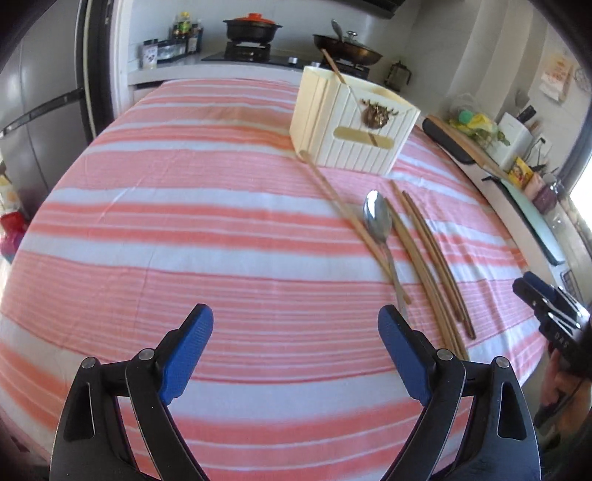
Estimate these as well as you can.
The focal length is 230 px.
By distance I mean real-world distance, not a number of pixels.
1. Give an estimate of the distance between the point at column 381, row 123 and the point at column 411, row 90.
106.2 cm.
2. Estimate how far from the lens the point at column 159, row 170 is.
23.7 cm.
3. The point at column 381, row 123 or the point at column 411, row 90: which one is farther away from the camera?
The point at column 411, row 90.
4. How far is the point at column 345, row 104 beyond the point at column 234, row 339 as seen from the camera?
8.9 cm.
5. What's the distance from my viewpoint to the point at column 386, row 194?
30.3 cm.
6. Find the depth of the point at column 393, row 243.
24.4 cm.
